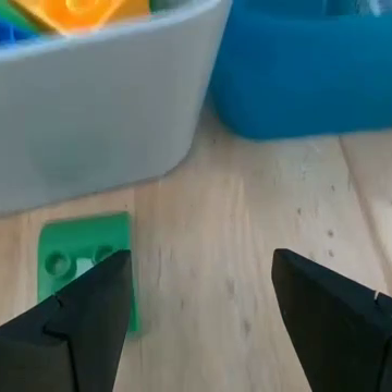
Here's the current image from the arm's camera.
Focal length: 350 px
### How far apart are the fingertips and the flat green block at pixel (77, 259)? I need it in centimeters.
The flat green block at pixel (77, 259) is 4cm away.

